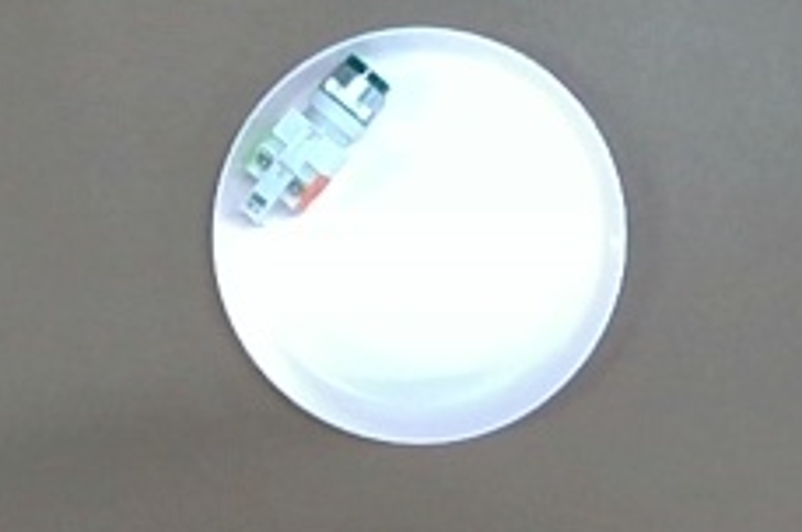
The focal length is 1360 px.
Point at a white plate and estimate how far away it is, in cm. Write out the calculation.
Pixel: (439, 288)
Opposite edges: (420, 29), (420, 442)
Span in pixels = 442 - 29 = 413 px
True span ≈ 18.5 cm
Depth = focal length × true span / span in pixels = 1360 × 18.5 / 413 = 60.9 cm
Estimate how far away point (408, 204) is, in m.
0.61
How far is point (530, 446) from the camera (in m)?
0.63
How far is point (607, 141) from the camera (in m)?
0.61
